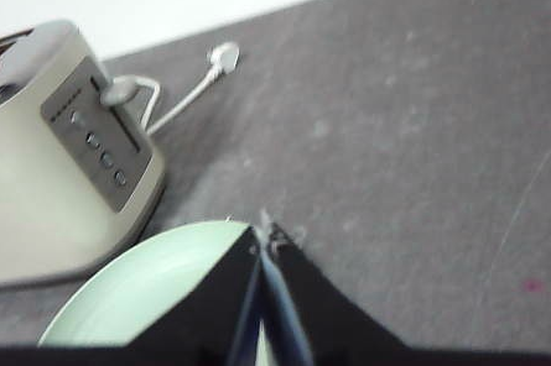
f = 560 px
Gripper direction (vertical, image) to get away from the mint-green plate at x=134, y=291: up.
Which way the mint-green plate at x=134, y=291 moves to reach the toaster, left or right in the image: left.
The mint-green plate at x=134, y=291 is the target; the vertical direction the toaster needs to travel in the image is down.
